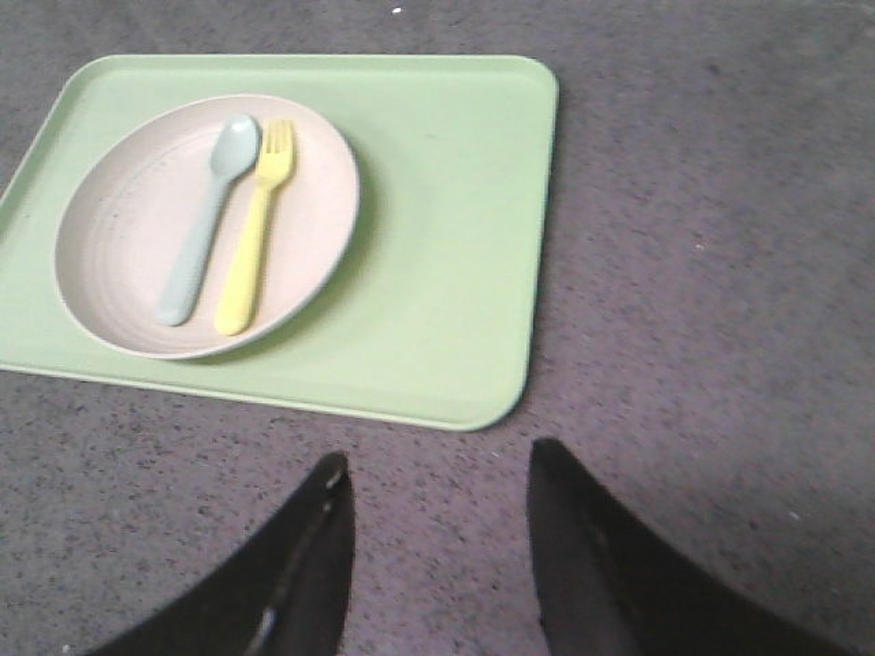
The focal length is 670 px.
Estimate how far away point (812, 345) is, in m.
0.352
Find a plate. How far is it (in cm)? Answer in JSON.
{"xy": [131, 211], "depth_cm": 46.5}
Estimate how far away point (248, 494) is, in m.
0.361
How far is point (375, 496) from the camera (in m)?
0.350
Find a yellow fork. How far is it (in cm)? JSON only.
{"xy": [235, 310], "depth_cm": 40.5}
